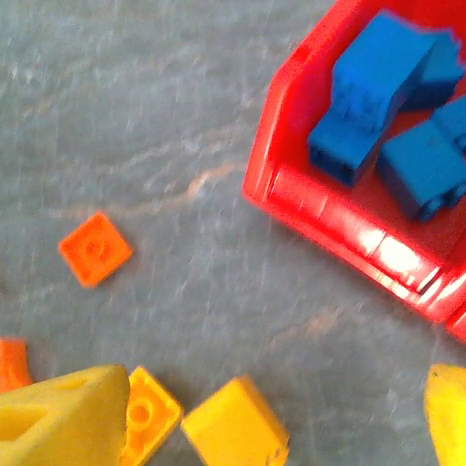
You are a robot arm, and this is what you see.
If a spotlight crossed the photo starting at the left edge, would it light the blue lego at (x=422, y=167) before or after lighting the centre?

After

Turn this picture through a half turn: is the blue lego at (x=422, y=167) then on the left or right of it?

Left

